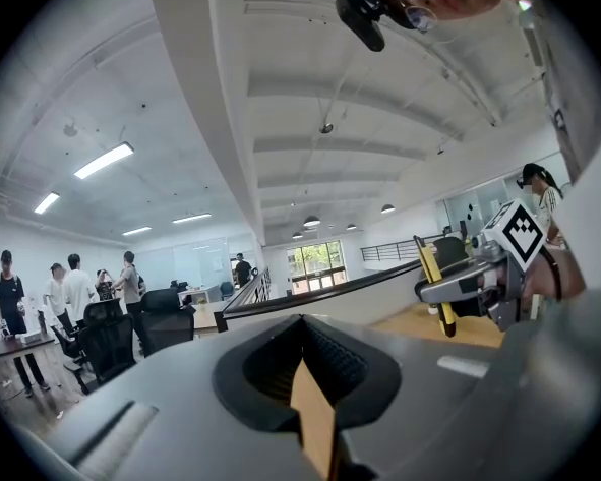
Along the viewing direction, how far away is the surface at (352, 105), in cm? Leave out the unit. 220.4
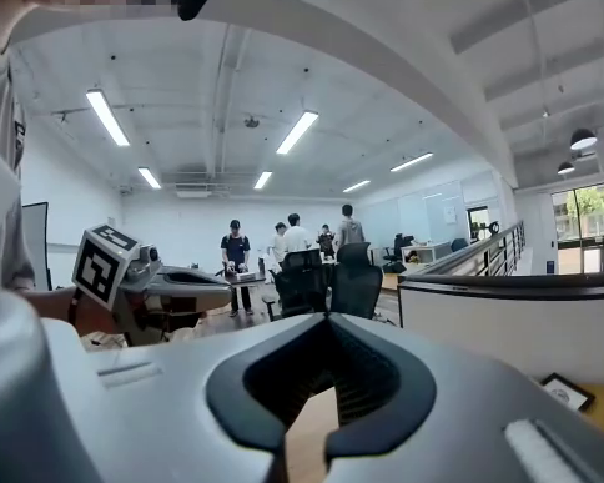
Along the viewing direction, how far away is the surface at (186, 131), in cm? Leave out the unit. 318.0
